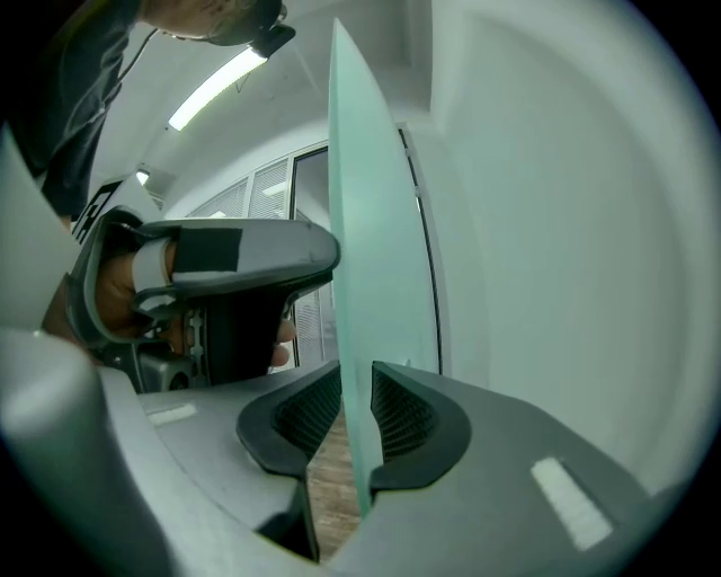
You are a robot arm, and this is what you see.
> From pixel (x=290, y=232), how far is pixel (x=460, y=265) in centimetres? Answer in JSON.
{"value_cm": 84.0}
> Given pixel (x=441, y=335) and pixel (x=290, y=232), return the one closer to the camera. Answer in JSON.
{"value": "pixel (x=290, y=232)"}
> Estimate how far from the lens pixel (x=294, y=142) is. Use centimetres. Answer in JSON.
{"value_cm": 116.9}
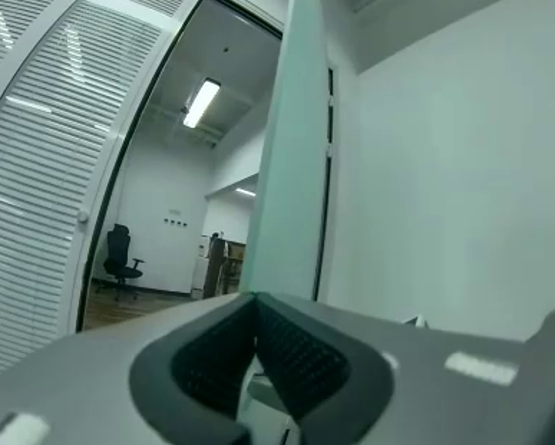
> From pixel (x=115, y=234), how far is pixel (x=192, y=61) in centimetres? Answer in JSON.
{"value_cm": 275.3}
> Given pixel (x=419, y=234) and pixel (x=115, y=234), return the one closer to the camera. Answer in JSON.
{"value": "pixel (x=419, y=234)"}
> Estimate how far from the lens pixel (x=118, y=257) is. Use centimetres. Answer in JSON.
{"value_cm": 271.4}
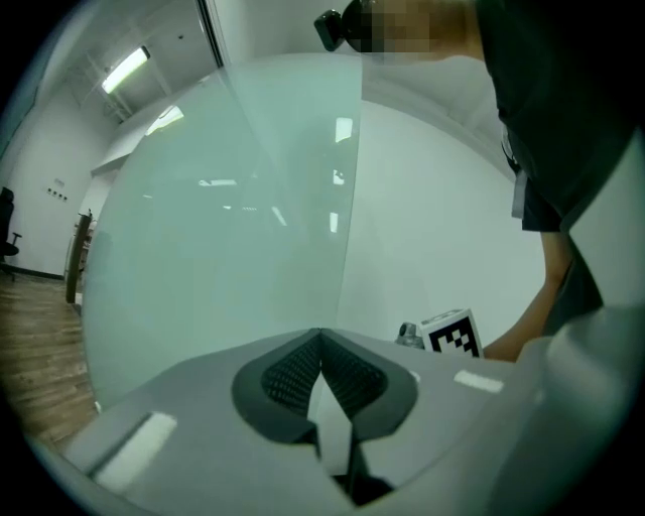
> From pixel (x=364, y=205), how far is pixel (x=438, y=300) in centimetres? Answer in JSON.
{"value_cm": 39.1}
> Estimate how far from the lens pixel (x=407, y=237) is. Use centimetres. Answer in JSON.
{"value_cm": 45.5}
